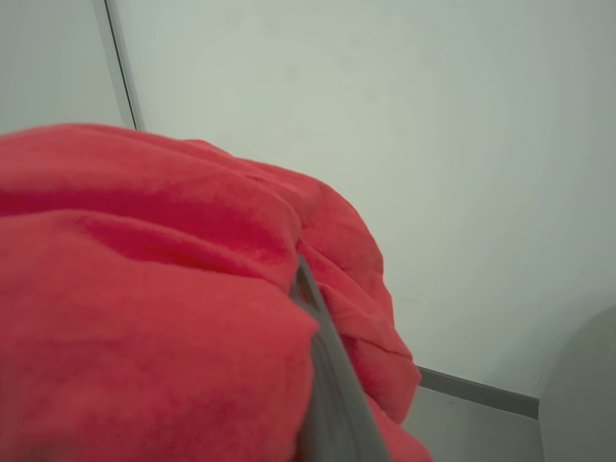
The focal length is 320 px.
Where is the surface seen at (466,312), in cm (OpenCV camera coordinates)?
(29.0, 15.0, 57.2)

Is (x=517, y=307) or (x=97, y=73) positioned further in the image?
(x=97, y=73)

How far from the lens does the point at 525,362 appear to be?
1.816ft

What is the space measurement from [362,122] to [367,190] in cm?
11.6

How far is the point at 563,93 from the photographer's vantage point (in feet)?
1.336

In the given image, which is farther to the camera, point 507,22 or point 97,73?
point 97,73

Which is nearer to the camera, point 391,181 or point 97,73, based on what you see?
point 391,181

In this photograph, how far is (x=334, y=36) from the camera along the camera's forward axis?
504 millimetres

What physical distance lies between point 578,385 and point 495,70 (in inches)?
17.17

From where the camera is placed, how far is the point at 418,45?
461 millimetres

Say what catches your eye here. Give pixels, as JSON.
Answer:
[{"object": "red fabric", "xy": [94, 308]}]

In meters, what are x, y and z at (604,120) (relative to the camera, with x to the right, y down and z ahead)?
(0.369, -0.137, 0.398)

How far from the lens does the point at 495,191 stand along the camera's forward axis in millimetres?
484

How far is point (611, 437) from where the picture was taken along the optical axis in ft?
0.986

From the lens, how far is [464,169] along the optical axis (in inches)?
19.37

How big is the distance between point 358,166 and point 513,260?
11.57 inches

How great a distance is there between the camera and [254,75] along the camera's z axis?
23.23 inches

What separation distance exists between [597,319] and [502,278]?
0.132m
